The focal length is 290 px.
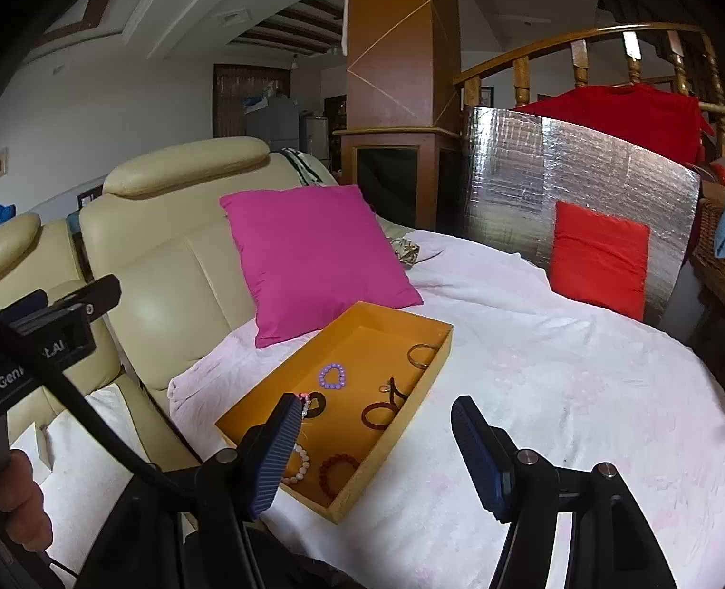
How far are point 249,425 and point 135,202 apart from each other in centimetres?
61.6

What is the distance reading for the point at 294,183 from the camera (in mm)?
941

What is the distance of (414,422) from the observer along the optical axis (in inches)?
15.23

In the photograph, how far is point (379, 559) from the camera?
21.8cm

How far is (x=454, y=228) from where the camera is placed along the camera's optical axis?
123.6cm

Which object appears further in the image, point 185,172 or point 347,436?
point 185,172

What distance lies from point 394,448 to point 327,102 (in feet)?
19.84

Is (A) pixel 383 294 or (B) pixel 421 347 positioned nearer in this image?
(B) pixel 421 347

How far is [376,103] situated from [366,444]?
3.711 ft

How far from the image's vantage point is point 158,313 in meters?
0.50

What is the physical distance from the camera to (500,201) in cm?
106.2

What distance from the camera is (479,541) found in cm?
21.8

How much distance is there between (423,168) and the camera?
98.7 centimetres

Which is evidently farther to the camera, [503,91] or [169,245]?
[503,91]

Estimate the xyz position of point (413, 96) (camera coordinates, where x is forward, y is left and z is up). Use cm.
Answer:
(87.9, -17.5, 73.2)

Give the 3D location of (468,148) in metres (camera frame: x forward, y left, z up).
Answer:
(1.041, -0.428, 0.612)

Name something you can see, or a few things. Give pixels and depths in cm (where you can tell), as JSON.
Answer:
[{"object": "silver foil panel", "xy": [559, 177], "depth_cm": 86.4}, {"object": "orange tray", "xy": [419, 391], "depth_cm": 39.4}, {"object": "thin gold bangle", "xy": [421, 355]}, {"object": "white bead bracelet", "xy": [300, 464]}, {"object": "white cover", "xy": [583, 391], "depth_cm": 39.8}, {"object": "dark ring-shaped band", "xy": [379, 413]}]

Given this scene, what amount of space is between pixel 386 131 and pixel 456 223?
19.75 inches
